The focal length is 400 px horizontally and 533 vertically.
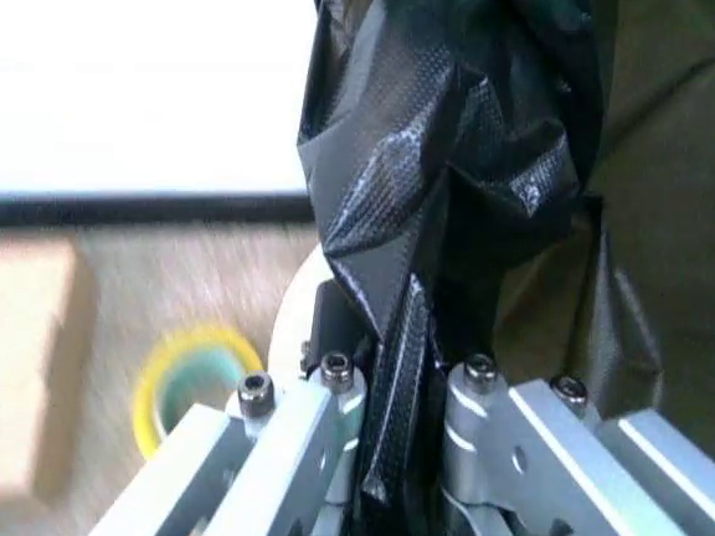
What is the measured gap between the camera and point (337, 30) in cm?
11.6

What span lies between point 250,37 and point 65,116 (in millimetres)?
191

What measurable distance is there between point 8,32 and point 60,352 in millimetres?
213

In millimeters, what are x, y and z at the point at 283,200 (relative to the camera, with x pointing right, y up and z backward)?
(-91, 63, -494)

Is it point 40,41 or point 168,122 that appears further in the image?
point 168,122

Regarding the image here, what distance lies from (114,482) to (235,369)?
133 millimetres

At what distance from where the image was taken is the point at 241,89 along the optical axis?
394 mm

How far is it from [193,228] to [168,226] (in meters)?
0.029

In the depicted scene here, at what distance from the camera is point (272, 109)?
0.414 m

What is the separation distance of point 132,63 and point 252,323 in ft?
0.761

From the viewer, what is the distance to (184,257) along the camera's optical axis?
490 mm

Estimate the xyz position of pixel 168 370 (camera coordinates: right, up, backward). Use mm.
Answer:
(-185, -75, -385)

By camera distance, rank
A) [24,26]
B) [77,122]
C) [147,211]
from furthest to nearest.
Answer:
[147,211], [77,122], [24,26]

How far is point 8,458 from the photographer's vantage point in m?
0.312

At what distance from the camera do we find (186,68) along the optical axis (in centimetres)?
37.1

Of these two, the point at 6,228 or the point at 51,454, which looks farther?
the point at 6,228

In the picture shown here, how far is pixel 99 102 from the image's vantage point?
1.233 ft

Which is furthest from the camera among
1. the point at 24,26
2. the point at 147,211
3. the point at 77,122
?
the point at 147,211

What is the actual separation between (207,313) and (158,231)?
10.3cm

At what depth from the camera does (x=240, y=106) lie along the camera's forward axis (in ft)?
1.330

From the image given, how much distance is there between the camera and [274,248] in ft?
1.694

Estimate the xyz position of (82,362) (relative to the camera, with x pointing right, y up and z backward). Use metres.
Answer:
(-0.288, -0.075, -0.409)

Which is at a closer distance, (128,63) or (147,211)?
(128,63)
